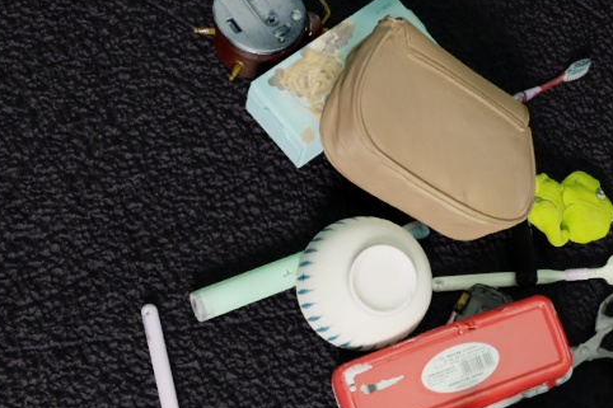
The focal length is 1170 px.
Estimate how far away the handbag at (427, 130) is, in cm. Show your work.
Opposite edges: (340, 74), (531, 209)
True size parallel to the image plane: about 20.4 cm
Apparent size = sqrt((531 - 340)^2 + (209 - 74)^2) = 234 px
Distance = focal length * true size / apparent size = 1170 * 20.4 / 234 = 102.0 cm
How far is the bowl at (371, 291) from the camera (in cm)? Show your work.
Opposite edges: (294, 285), (432, 285)
True size parallel to the image plane: about 11.6 cm
Apparent size = 432 - 294 = 138 px
Distance = focal length * true size / apparent size = 1170 * 11.6 / 138 = 98.3 cm
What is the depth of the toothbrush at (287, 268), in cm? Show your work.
Opposite edges: (192, 308), (420, 223)
True size parallel to the image plane: about 21.2 cm
Apparent size = sqrt((420 - 192)^2 + (308 - 223)^2) = 243 px
Distance = focal length * true size / apparent size = 1170 * 21.2 / 243 = 102.1 cm
